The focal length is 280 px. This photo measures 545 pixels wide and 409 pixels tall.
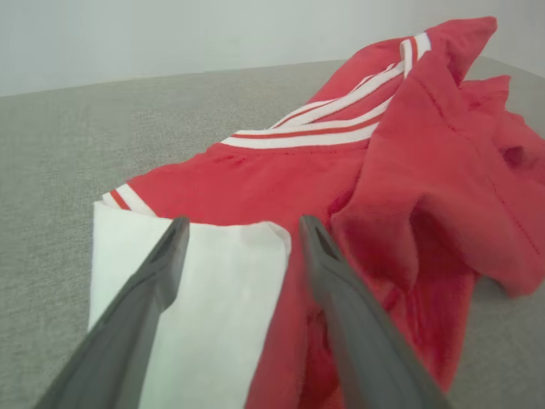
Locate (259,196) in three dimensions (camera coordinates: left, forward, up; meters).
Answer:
(0.007, 0.138, 0.004)

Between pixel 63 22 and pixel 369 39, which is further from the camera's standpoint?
pixel 369 39

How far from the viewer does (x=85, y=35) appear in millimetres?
405

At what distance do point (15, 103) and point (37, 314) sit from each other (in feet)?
0.824

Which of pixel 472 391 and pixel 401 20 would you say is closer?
pixel 472 391

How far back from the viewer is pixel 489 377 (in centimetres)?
12.4

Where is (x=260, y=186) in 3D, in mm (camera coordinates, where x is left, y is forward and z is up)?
(6, 145, 10)

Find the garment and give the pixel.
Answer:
(416, 181)

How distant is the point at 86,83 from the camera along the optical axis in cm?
44.2

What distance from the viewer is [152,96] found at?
0.269 meters

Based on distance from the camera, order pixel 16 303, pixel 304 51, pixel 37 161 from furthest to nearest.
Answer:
1. pixel 304 51
2. pixel 37 161
3. pixel 16 303

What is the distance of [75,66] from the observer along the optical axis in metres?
0.422

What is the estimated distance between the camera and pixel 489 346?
13.4 cm

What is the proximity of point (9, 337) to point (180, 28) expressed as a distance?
0.513m

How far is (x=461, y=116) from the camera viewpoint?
0.568 ft

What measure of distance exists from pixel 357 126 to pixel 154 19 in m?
0.448

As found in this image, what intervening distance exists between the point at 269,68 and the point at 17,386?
1.284 feet

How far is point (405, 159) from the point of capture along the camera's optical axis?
0.141m
